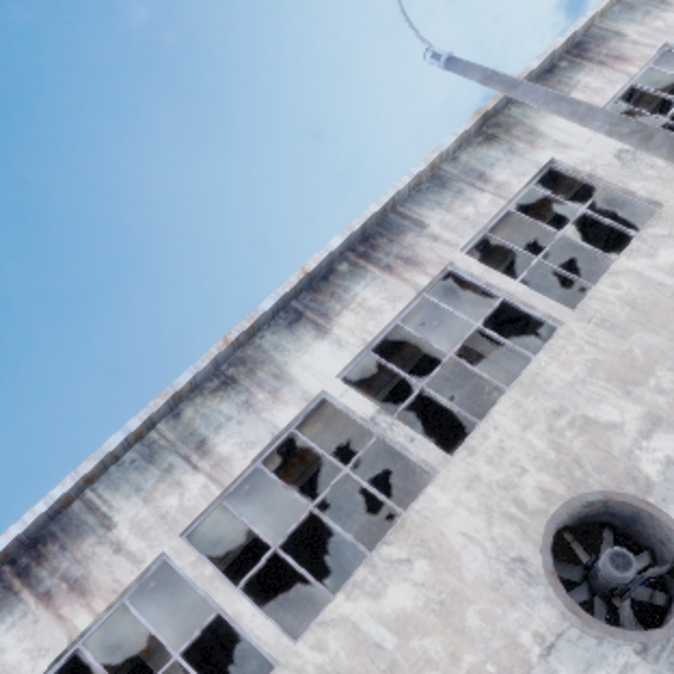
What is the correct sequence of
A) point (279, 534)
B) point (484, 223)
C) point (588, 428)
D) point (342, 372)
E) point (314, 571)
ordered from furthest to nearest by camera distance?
point (314, 571) > point (279, 534) > point (484, 223) > point (342, 372) > point (588, 428)

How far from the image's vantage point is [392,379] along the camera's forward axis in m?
16.5

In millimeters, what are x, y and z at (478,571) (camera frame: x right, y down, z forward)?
(2151, 3686, 10926)

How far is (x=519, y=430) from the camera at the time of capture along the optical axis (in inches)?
488

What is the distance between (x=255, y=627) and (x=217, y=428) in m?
3.61

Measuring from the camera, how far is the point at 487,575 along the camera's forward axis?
35.7 feet

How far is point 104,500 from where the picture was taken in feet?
38.4

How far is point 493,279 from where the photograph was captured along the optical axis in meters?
14.5

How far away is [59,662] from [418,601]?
5.64 m

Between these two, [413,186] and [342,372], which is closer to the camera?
[342,372]

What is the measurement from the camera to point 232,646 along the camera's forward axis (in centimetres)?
2385

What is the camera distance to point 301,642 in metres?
10.3

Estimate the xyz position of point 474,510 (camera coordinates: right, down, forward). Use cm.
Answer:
(219, 288, 1152)

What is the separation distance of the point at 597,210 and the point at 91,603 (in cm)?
2933

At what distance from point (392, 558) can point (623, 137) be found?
23.4 ft

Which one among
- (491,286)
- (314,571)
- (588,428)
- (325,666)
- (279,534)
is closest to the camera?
(325,666)

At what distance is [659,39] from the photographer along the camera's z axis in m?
19.3

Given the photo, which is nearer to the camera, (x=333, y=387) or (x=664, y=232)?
(x=333, y=387)

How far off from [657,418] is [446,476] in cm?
387

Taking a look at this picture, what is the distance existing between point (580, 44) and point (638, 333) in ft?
31.8

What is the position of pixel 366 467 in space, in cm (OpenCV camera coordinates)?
(95, 487, 2551)

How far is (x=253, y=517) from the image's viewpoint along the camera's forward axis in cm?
1451

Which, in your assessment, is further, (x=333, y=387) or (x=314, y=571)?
(x=314, y=571)
